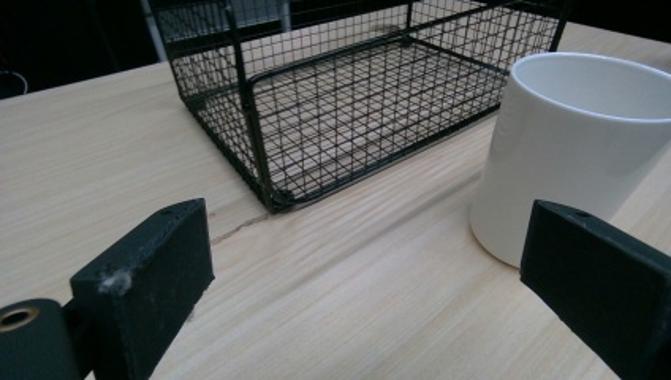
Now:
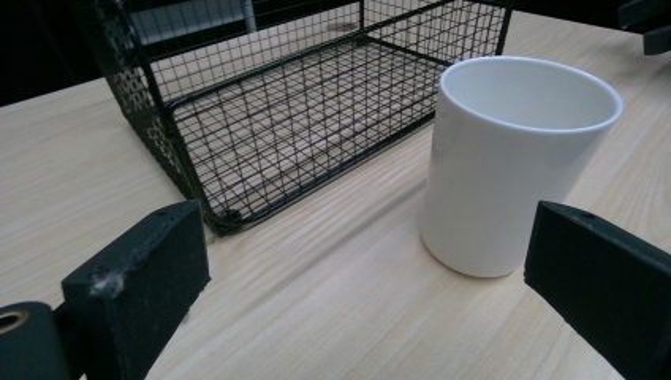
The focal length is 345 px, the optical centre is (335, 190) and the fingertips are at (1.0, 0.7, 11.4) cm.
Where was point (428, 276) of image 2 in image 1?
[477, 265]
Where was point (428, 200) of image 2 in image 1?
[482, 191]
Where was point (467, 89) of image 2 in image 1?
[539, 80]
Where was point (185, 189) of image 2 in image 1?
[240, 167]
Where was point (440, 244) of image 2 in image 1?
[491, 236]
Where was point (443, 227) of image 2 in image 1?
[498, 217]
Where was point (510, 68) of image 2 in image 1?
[582, 64]
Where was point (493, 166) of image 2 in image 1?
[560, 156]
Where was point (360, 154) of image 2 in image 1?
[408, 147]
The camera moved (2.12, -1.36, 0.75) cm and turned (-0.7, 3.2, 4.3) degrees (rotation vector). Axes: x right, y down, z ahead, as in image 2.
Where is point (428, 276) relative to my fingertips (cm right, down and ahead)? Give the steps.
Same point in image 1: (477, 265)
Lens distortion: small
With the camera's turn undone = (477, 265) rotated by (0.7, -3.2, -4.3) degrees = (460, 249)
Shift in x = 460 − 428 = 32 px
Pixels from centre = 460 − 335 = 125 px
Depth = (focal length × move right − pixels from centre × move ahead) ÷ shift = (345 × 2.12 − 125 × 0.75) ÷ 32 = (731.4 − 93.75) ÷ 32 = 637.65 ÷ 32 = 19.9 cm
Right of the camera = (x − centre x) × depth ÷ focal length = (428 − 335) × 19.9 ÷ 345 = 5.4 cm
Down from the camera = (y − centre y) × depth ÷ focal length = (276 − 190) × 19.9 ÷ 345 = 5.0 cm
Offset = (right, down, depth) − fingertips = (5.4, 5.0, 19.9) − (1.0, 0.7, 11.4) = (4.4, 4.3, 8.5) cm
Between the fingers? no
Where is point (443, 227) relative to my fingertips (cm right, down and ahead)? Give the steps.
Same point in image 1: (498, 217)
Lens distortion: small
With the camera's turn undone = (498, 217) rotated by (0.7, -3.2, -4.3) degrees = (476, 201)
Shift in x = 476 − 443 = 33 px
Pixels from centre = 476 − 335 = 141 px
Depth = (focal length × move right − pixels from centre × move ahead) ÷ shift = (345 × 2.12 − 141 × 0.75) ÷ 33 = (731.4 − 105.75) ÷ 33 = 625.65 ÷ 33 = 19.0 cm
Right of the camera = (x − centre x) × depth ÷ focal length = (443 − 335) × 19.0 ÷ 345 = 5.9 cm
Down from the camera = (y − centre y) × depth ÷ focal length = (227 − 190) × 19.0 ÷ 345 = 2.0 cm
Offset = (right, down, depth) − fingertips = (5.9, 2.0, 19.0) − (1.0, 0.7, 11.4) = (4.9, 1.3, 7.6) cm
Between the fingers? no
